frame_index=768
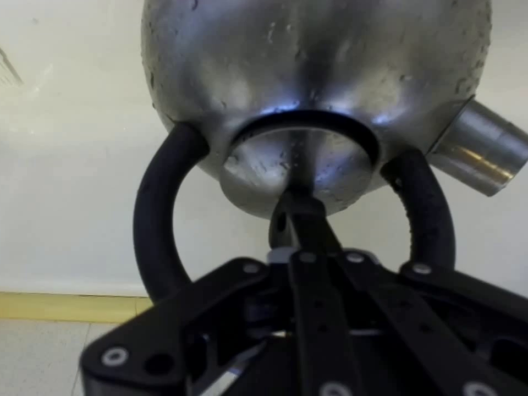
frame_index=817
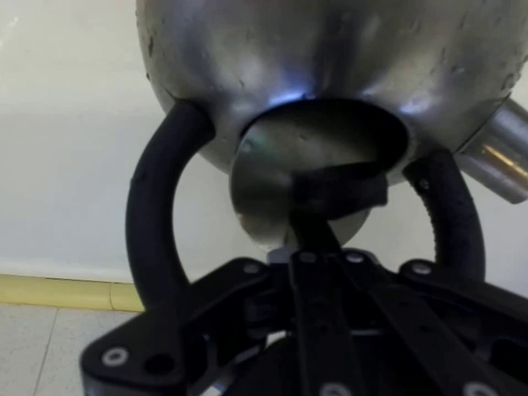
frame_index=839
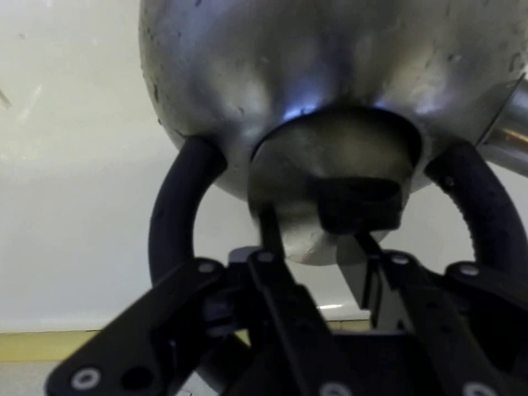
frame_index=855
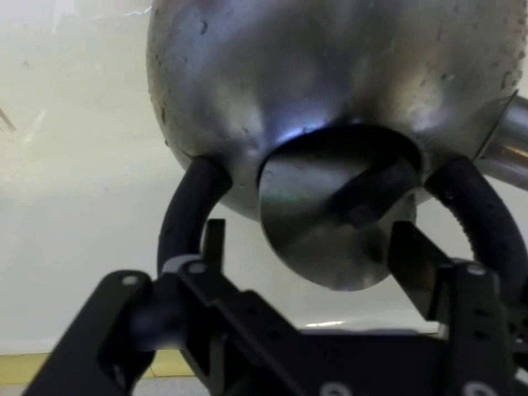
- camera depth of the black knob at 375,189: 140 mm
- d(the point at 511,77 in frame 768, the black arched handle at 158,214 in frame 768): 297 mm
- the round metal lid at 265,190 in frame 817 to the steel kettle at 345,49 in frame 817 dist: 57 mm
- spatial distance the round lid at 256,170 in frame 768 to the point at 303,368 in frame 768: 97 mm
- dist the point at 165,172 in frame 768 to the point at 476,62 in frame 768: 122 mm
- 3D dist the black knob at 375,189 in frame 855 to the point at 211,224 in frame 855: 60 mm
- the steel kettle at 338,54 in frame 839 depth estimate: 122 mm
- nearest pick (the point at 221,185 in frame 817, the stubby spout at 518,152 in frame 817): The stubby spout at 518,152 in frame 817
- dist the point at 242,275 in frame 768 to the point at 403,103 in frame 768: 85 mm
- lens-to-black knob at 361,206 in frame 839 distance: 132 mm
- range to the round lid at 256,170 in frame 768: 162 mm
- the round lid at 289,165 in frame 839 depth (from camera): 138 mm
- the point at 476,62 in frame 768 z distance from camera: 155 mm
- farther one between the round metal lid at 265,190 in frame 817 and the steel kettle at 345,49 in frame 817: The round metal lid
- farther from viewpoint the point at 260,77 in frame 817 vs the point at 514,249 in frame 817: The point at 514,249 in frame 817
